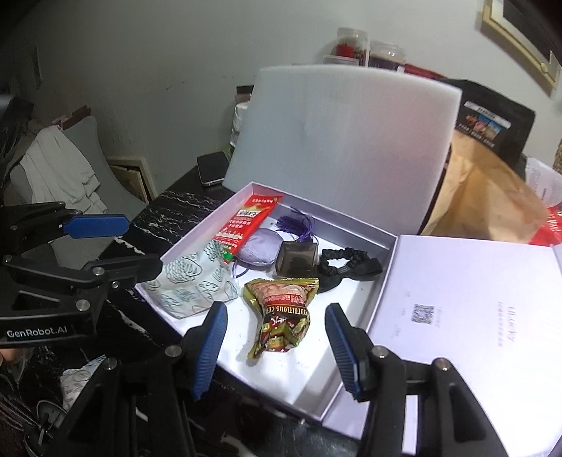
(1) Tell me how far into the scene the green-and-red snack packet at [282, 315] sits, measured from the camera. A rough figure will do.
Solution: I'd say 20 cm.
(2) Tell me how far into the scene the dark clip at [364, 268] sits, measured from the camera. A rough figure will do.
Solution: I'd say 27 cm.
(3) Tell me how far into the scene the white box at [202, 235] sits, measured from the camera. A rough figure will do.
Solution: I'd say 28 cm.
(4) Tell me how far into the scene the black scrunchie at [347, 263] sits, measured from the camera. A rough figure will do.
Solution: I'd say 28 cm.
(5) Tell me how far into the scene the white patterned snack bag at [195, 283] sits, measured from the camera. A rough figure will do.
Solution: I'd say 20 cm.
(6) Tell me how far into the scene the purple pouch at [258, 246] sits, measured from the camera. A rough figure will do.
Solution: I'd say 27 cm.
